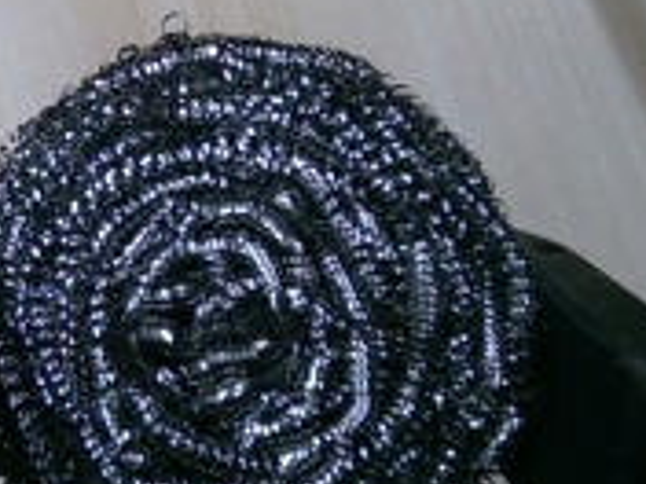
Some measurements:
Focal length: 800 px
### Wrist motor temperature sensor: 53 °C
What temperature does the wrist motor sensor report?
53 °C

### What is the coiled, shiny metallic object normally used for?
Scrubbing pots and pans

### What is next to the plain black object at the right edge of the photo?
A shiny metal scourer is next to the black object.

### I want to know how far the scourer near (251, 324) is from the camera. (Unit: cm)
6.4 cm

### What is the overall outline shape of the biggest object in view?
Roughly round

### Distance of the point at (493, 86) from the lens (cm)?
15.5 cm

